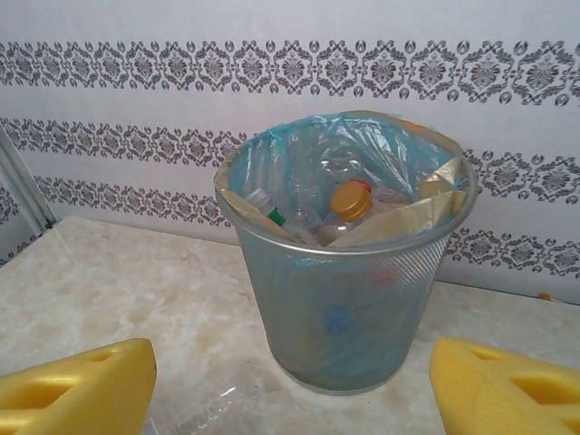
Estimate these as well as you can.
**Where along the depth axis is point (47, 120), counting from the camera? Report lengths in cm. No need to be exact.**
67 centimetres

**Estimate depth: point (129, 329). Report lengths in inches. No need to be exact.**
22 inches

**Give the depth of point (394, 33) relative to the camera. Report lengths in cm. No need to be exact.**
42 centimetres

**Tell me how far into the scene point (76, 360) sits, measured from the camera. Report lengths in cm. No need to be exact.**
8 centimetres

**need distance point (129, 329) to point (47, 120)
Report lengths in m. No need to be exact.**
0.43 metres

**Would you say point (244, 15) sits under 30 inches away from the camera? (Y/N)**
Y

